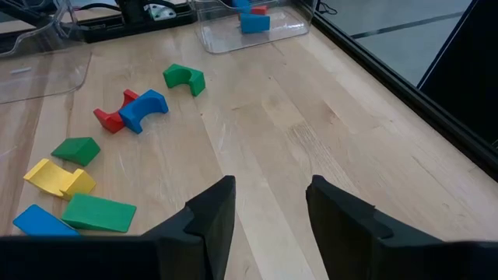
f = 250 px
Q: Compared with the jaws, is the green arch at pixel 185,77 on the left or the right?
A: left
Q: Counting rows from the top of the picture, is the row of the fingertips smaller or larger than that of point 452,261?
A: smaller
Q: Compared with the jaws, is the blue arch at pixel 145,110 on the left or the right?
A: left
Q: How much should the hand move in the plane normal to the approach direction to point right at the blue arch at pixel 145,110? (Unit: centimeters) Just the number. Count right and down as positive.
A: [-16.5, 3.2]
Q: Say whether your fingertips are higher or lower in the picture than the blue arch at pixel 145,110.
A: lower
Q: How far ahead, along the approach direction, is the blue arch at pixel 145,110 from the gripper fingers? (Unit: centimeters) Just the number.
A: 26.6
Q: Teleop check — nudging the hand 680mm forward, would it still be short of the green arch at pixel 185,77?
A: no
